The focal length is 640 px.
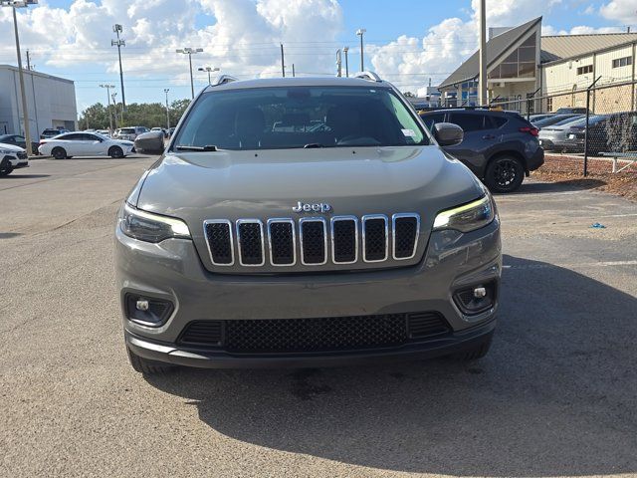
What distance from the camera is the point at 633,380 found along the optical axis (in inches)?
141

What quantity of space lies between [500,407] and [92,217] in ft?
29.1

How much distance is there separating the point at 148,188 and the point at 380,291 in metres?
1.36

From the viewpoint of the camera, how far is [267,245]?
2967mm

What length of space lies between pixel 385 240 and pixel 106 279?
4.01 m

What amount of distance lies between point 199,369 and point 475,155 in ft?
33.4

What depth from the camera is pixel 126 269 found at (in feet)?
10.4

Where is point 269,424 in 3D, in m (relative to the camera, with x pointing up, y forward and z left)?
(-0.93, 3.18, 0.25)

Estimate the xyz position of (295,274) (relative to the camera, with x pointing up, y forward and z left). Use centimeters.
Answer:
(-17, 300, 11)

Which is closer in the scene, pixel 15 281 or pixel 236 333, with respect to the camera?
pixel 236 333

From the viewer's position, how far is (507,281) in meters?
5.79

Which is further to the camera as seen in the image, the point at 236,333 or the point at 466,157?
the point at 466,157

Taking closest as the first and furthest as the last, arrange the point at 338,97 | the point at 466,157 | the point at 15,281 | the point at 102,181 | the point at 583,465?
1. the point at 583,465
2. the point at 338,97
3. the point at 15,281
4. the point at 466,157
5. the point at 102,181

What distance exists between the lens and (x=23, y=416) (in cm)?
330

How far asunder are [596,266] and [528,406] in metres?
3.50

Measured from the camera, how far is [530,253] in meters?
7.03

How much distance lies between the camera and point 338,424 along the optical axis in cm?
317

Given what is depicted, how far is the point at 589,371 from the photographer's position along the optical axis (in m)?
3.73

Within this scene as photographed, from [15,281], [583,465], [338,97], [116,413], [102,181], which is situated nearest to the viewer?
[583,465]

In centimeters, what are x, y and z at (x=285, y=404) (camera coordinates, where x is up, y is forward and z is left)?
(-88, 339, 18)

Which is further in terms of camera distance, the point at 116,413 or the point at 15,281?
the point at 15,281

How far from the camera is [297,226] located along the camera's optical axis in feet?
9.78

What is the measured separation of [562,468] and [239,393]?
5.57 ft
